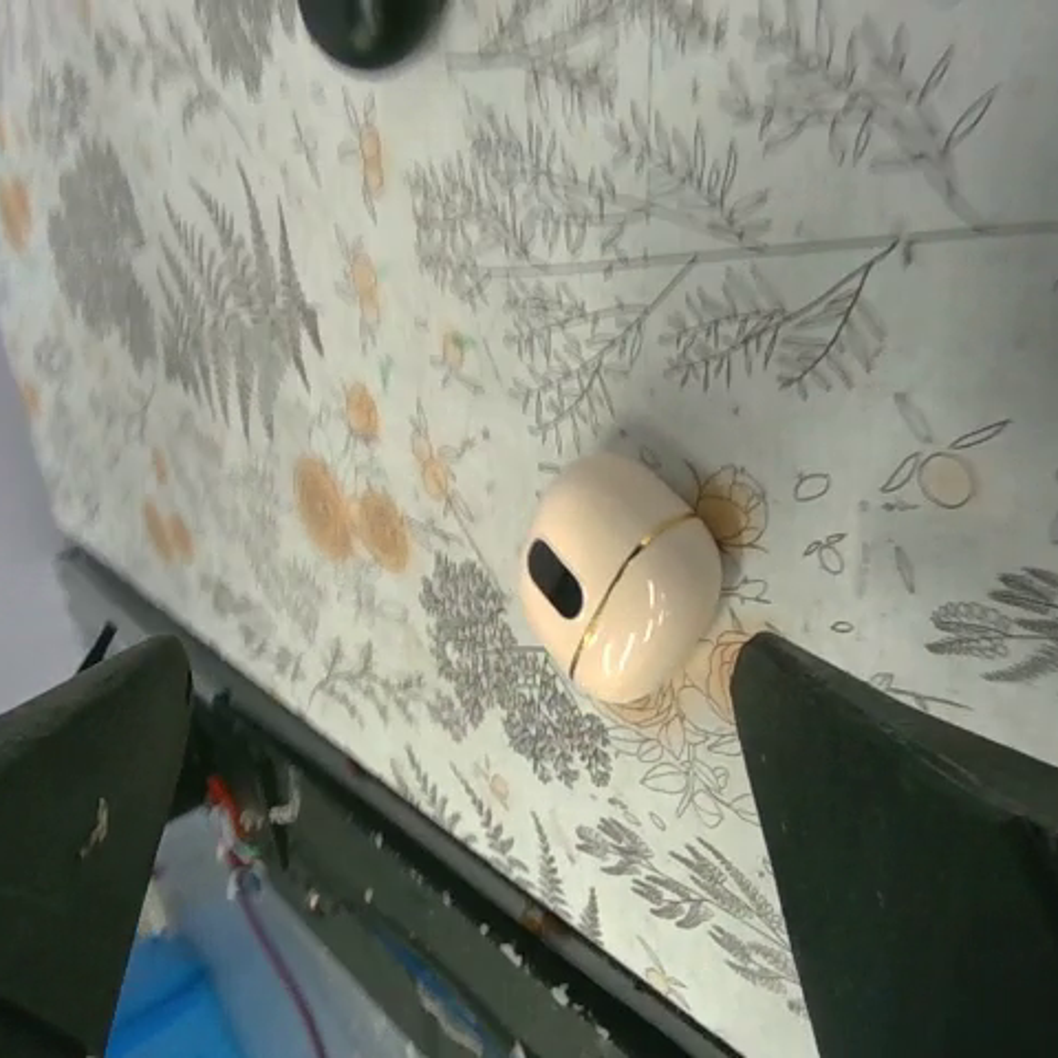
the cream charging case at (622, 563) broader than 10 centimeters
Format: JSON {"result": false}
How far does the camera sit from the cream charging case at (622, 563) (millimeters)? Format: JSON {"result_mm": 190}
